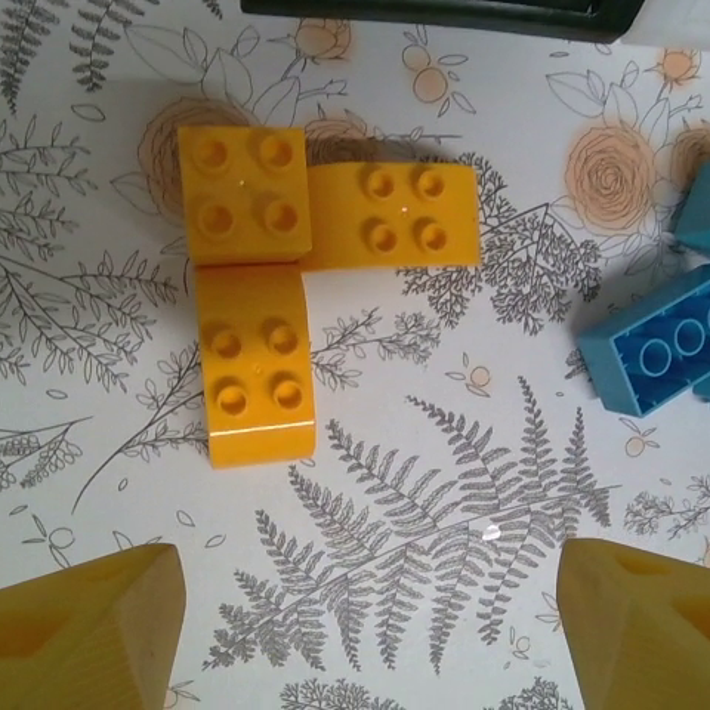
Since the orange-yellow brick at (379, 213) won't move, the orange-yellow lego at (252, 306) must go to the right in the image to meet it.
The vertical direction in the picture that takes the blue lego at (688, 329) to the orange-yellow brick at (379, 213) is up.
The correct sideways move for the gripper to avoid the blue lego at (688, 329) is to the left.
